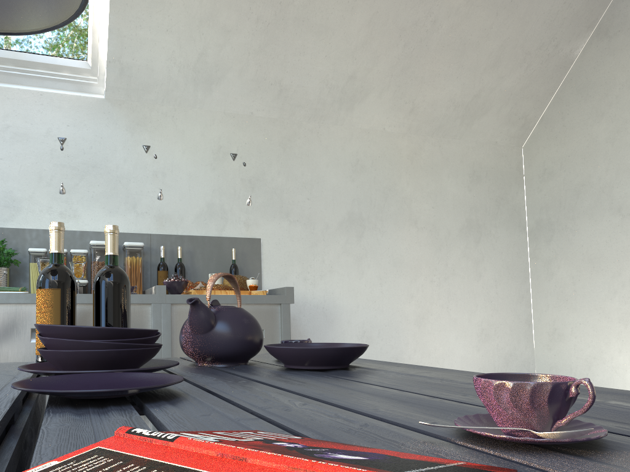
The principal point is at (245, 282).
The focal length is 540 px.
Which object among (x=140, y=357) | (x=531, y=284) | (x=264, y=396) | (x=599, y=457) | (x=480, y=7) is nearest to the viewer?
(x=599, y=457)

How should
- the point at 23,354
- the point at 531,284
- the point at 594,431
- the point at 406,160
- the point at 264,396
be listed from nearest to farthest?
the point at 594,431, the point at 264,396, the point at 23,354, the point at 406,160, the point at 531,284

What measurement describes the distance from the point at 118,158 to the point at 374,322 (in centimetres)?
216

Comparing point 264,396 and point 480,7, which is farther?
point 480,7

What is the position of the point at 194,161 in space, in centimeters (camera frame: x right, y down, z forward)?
(-36, -82, 367)

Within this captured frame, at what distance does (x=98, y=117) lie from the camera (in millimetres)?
3488

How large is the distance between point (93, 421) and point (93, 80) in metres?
3.39

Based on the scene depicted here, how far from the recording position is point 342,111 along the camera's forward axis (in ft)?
13.0

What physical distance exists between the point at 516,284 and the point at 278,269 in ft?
6.97

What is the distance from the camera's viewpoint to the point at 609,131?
152 inches

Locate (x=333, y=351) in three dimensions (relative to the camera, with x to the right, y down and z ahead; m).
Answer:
(0.17, 0.14, 1.08)

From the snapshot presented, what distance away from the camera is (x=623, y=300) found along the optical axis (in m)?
3.76

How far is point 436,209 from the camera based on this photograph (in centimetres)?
427

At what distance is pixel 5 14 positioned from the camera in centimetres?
115

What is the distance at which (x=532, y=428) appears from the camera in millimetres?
437

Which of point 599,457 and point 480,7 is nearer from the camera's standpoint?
point 599,457

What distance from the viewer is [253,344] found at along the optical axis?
50.1 inches

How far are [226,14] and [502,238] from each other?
2.82m

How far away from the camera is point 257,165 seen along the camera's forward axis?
12.5 ft

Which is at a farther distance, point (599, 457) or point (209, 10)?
point (209, 10)

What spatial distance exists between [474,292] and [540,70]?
1768 mm

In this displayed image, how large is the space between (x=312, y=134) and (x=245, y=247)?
101 cm

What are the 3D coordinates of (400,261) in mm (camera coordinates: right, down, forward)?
(1167, -157, 4133)
